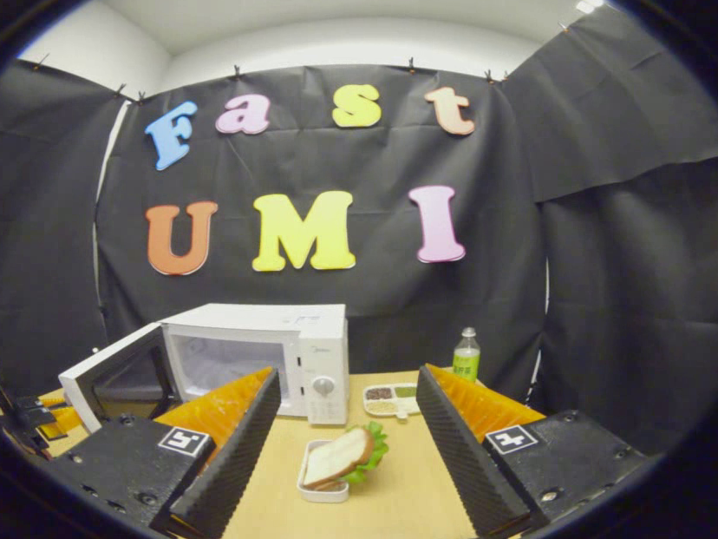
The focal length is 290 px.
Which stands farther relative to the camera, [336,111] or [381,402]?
[336,111]

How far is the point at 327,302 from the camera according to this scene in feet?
2.96

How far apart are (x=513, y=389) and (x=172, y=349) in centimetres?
116.7

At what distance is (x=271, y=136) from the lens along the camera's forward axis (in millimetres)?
897

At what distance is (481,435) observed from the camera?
0.254 ft

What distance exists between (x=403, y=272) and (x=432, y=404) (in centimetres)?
78.7

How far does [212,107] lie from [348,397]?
50.98 inches

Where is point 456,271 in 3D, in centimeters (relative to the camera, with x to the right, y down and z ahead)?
(33.1, 0.8, 89.4)

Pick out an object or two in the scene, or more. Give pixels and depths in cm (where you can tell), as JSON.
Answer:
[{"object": "wooden table", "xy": [388, 499]}, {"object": "white microwave", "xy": [257, 351]}, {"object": "green bottle", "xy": [466, 353], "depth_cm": 56.5}, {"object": "small white dish", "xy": [323, 490]}, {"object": "small compartment tray", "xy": [392, 397], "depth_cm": 62.4}]

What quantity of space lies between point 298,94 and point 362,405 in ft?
4.09

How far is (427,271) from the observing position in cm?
89.2

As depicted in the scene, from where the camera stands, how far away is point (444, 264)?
2.937ft

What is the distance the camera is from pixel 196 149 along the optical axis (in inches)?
33.50

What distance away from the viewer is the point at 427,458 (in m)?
0.37

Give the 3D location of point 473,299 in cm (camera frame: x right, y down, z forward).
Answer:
(39.8, 11.7, 89.3)

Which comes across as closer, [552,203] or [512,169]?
[552,203]

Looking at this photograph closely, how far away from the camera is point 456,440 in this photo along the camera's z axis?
82 millimetres

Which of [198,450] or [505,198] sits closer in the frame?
[198,450]
